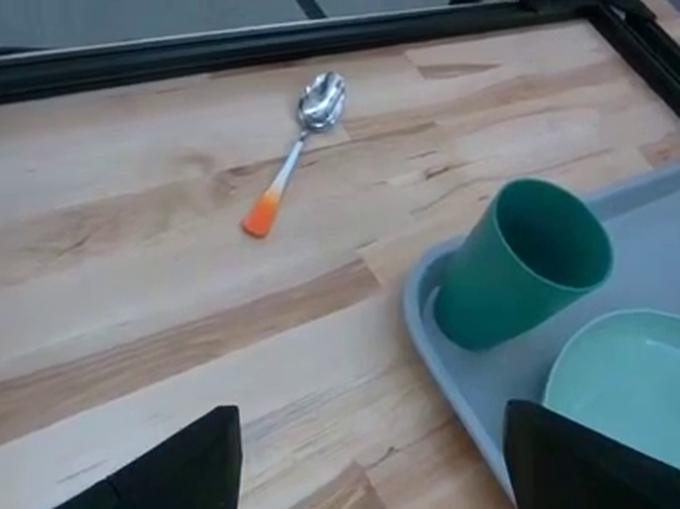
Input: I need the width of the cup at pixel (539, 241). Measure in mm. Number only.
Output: 66
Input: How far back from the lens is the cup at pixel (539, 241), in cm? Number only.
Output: 37.9
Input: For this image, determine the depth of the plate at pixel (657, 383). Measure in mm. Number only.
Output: 434
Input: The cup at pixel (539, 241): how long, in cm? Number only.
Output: 11.9
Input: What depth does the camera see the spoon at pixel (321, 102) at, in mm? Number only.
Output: 463
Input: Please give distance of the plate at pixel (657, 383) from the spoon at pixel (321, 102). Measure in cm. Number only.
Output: 33.3
